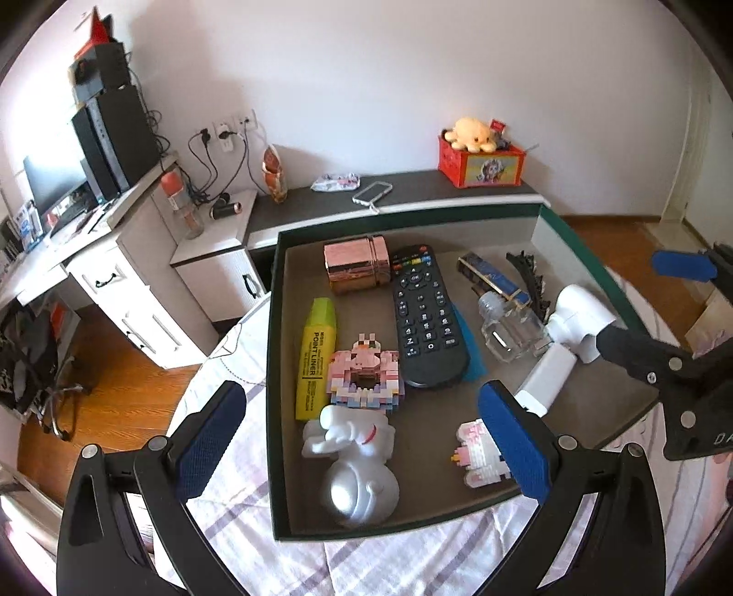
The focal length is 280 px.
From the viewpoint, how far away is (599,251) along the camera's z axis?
128.5 centimetres

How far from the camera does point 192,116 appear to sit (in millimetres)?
773

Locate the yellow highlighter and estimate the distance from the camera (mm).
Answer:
(316, 362), 197 mm

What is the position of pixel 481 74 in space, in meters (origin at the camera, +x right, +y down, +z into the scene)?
(0.508, -0.942, 0.807)

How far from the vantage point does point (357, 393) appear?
0.171 m

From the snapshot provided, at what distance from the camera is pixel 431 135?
1.016 metres

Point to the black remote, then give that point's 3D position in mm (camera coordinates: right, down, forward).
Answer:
(424, 317), at (45, 11, 194)

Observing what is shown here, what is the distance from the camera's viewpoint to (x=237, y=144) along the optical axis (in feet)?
2.963

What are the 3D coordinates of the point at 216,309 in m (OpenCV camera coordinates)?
(-0.577, 0.031, 1.033)

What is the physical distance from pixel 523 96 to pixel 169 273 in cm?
164.1

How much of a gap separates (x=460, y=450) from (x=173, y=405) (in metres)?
1.192

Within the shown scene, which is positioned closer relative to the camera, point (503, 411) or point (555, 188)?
point (503, 411)

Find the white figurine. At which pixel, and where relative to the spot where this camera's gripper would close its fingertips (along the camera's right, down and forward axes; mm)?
[353,463], offset (-3, 47, -4)

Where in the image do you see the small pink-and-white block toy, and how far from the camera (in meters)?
(477,454), 0.134 meters

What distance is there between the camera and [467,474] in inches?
5.34

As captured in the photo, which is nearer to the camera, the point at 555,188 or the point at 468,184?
the point at 468,184

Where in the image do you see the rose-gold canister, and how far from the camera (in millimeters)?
(358, 268), 228 millimeters

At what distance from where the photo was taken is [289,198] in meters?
1.045

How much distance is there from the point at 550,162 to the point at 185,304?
185.9 cm

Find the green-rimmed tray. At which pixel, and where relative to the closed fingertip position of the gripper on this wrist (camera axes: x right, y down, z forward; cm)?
[274, 367], offset (-5.1, 0.4, 3.0)

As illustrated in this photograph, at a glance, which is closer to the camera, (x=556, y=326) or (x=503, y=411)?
(x=503, y=411)

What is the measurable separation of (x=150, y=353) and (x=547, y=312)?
1.275 m

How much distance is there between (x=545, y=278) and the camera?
24.6 cm
